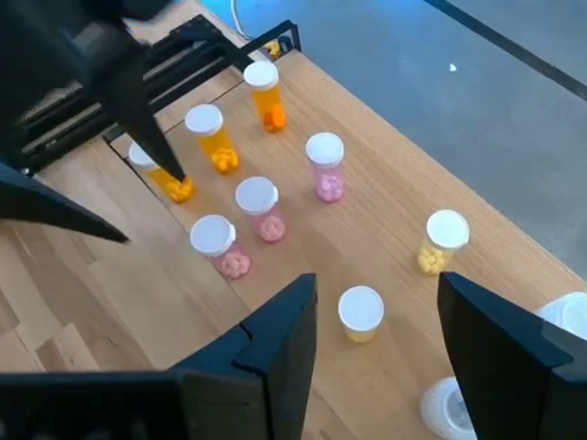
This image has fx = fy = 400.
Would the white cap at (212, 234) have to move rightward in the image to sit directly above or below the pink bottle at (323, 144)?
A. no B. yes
B.
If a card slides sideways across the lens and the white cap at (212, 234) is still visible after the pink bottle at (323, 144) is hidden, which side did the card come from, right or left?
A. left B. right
B.
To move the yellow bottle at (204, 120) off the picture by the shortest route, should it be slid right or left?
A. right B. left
B.
